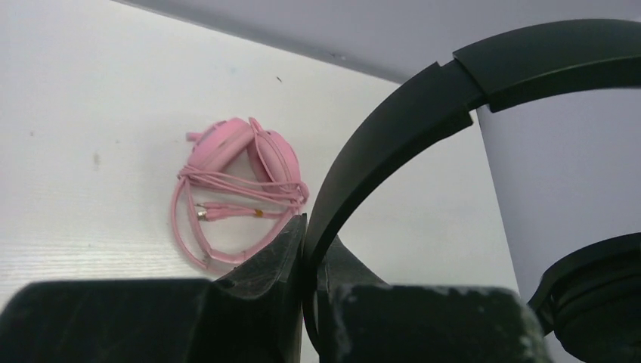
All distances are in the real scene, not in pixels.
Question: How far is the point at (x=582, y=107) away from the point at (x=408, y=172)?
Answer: approx. 41.9 centimetres

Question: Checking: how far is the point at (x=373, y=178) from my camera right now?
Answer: approx. 7.6 centimetres

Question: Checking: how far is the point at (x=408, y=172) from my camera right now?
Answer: approx. 69.6 centimetres

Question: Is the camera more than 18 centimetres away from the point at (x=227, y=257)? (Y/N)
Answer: Y

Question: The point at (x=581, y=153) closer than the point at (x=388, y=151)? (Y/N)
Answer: N

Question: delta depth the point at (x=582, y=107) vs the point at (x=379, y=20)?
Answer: approx. 10.3 centimetres

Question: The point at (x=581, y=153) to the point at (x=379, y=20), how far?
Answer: approx. 52.7 centimetres

